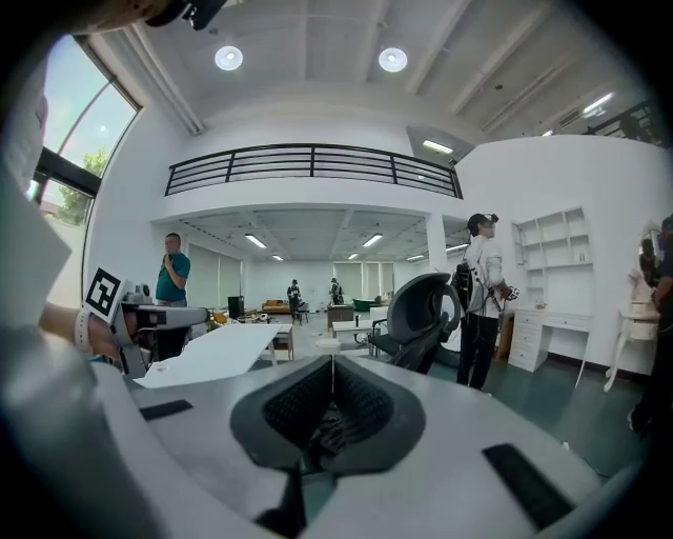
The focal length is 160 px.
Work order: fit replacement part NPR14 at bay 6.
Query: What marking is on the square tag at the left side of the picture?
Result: It has a black and white blocky pattern, like a machine-readable marker.
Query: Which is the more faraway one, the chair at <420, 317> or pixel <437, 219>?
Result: Pixel <437, 219> lies farther out.
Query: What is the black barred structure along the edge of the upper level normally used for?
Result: It is normally used to keep people from falling off the edge.
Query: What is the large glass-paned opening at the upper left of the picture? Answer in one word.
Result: Window
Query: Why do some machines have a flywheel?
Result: A flywheel stores rotational energy and helps keep the machine's speed steady.
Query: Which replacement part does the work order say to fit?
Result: The work order says to fit part NPR14.
